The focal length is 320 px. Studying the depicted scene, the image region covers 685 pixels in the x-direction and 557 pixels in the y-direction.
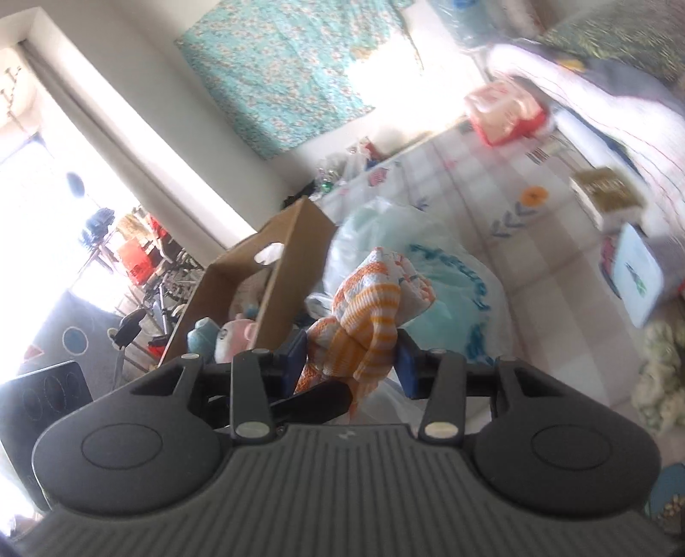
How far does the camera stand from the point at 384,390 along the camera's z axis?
24.4 centimetres

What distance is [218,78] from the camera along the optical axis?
5.596 feet

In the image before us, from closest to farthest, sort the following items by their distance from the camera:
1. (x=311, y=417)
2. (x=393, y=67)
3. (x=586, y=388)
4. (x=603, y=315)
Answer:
(x=311, y=417) → (x=586, y=388) → (x=603, y=315) → (x=393, y=67)

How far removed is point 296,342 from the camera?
121 millimetres

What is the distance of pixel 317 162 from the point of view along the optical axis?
2.116 m

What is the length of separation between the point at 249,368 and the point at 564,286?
281mm

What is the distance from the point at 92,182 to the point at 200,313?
9.184 feet

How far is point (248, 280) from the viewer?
60.3 centimetres

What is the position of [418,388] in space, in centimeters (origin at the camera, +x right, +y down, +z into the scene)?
(2.3, 4.1, 9.5)

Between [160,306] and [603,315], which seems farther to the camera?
[160,306]

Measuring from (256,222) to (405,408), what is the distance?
1.742 metres

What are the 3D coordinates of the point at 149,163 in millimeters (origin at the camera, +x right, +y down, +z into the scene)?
(-1133, -552, 1525)

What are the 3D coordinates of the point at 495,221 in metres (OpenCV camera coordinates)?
(0.182, -0.047, 0.361)

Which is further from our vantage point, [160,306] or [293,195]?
[293,195]

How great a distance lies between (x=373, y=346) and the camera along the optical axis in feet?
0.390

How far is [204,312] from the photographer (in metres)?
0.568

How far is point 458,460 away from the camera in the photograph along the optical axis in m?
0.046

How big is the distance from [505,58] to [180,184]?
5.577 ft

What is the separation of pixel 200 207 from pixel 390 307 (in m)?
1.851

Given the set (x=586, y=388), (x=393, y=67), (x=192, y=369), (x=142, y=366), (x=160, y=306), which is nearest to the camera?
(x=192, y=369)

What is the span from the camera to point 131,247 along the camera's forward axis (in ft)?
6.532

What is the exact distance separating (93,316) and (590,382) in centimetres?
278.1

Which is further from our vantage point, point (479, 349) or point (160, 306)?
point (160, 306)
